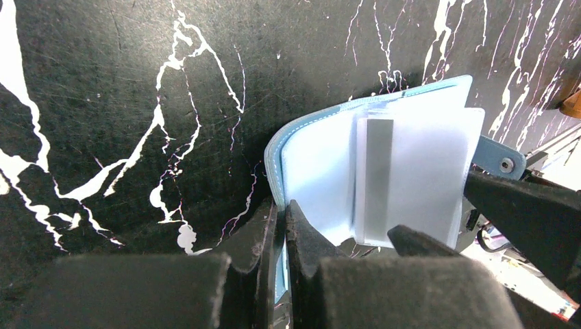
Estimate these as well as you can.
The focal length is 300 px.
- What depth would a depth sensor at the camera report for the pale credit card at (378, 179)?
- 6.7 in
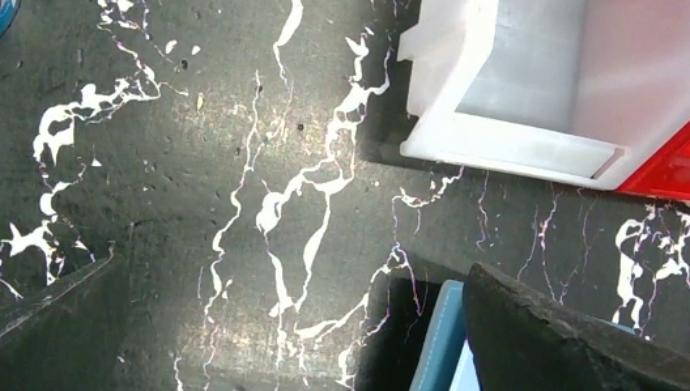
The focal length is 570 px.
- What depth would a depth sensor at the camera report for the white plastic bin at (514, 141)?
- 10.7 in
